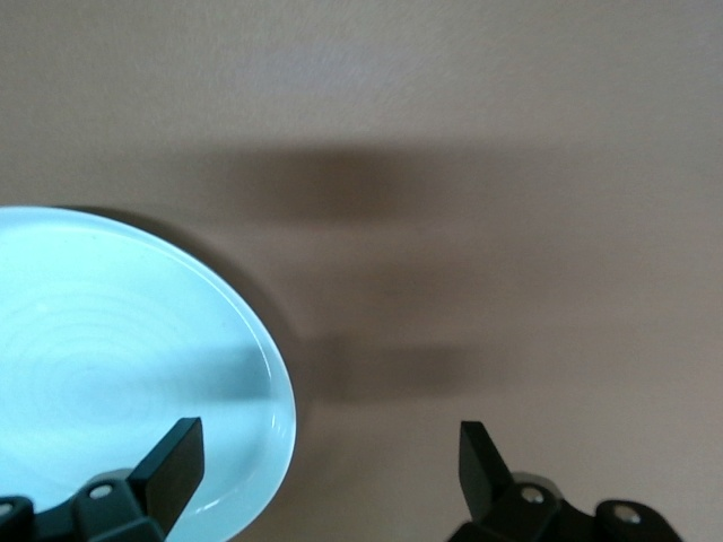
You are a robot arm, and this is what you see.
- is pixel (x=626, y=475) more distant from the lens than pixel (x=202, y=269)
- Yes
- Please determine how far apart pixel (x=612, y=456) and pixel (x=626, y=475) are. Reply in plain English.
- Best guess: 17mm.
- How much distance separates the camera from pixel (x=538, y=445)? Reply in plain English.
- The depth is 229mm.
